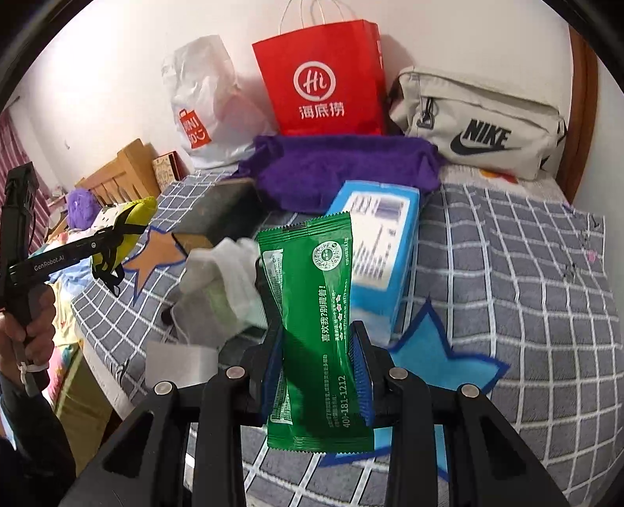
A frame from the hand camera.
What's the 3D distance pixel (477,283) to pixel (137,126), in centimeters?
=> 121.6 cm
What's the 3D distance pixel (477,206) to pixel (307,459), in centimeters?
=> 35.8 cm
What's the 3D distance pixel (143,102) to pixel (157,360), in centimeters?
=> 97.5 cm
Depth difference? pixel (477,206) vs. pixel (307,459). Measure in centimeters.
=> 13.9 cm
From this vantage point, how far off is pixel (477,283), in centimeters?
=> 20.4 cm
please estimate depth for pixel (143,102)
Measure in centimeters.
=> 63.5 cm
Depth reading at pixel (435,238), in centimeters?
=> 26.4 cm
From where this photo was taken, how far away is pixel (157,360), in centimeters?
=> 18.5 cm
